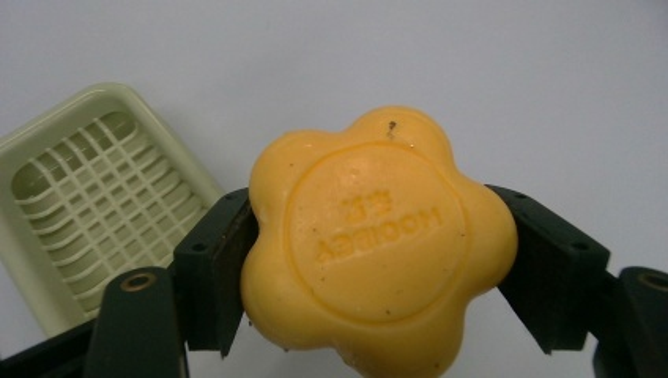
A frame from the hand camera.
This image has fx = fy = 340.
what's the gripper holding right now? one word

Soap

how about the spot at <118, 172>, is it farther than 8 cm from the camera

Yep

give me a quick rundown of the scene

A dark two-finger gripper is holding a yellow-orange flower-shaped soap with raised lettering on its face. A pale green dish with a slatted grid bottom sits at the left. The surface behind them is plain and light grey.

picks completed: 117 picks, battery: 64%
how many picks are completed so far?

117 picks

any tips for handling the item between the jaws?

Grip gently, it may be slippery.

